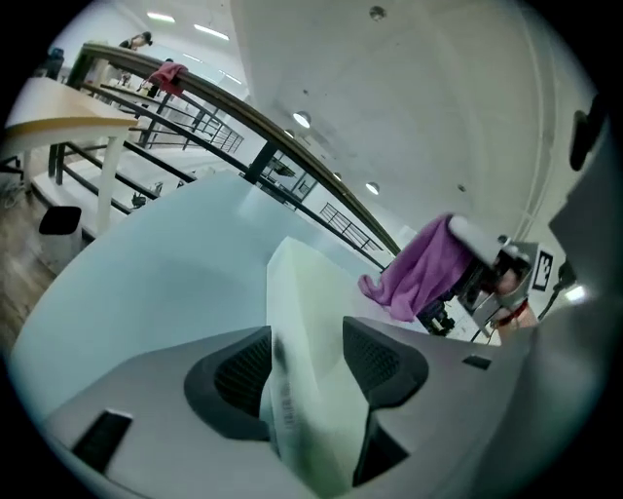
Query: Length of the straight line joining the surface at (348,164) and the surface at (344,137) in metres? Digits only.
Result: 1.34
Query: Length of the straight line joining the surface at (364,197) and the surface at (340,127) in metres? Digits only.
Result: 2.66
Query: Length of the straight line joining the surface at (377,145) and the surface at (222,290) in metres? Digits only.
Result: 4.74
Query: Check whether the surface at (222,290) lies at a greater depth than the surface at (364,197).
Result: no
Query: Depth comparison between the surface at (348,164) and the surface at (377,145): which is farther?
Result: surface at (348,164)
Query: Which is farther away in this picture, the surface at (324,137) or the surface at (340,127)?
Result: surface at (324,137)
